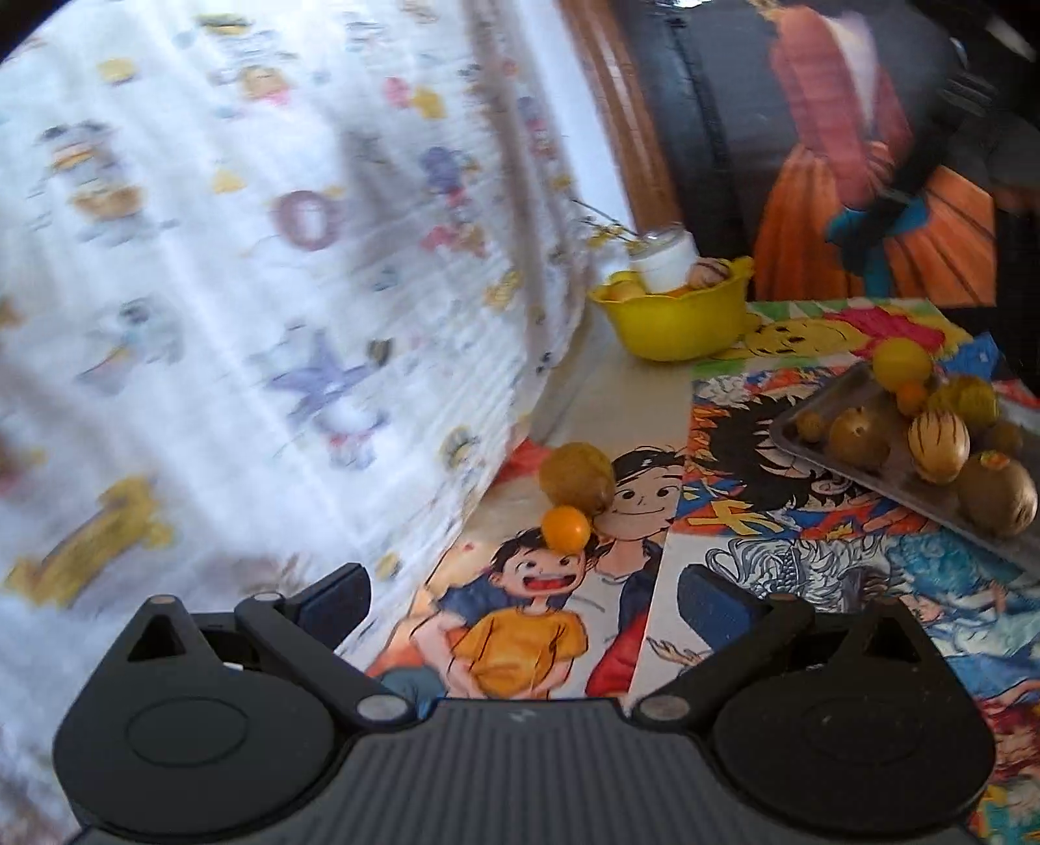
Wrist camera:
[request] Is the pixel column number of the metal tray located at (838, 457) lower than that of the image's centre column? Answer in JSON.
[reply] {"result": "no"}
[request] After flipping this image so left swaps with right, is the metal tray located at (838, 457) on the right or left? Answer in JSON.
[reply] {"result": "left"}
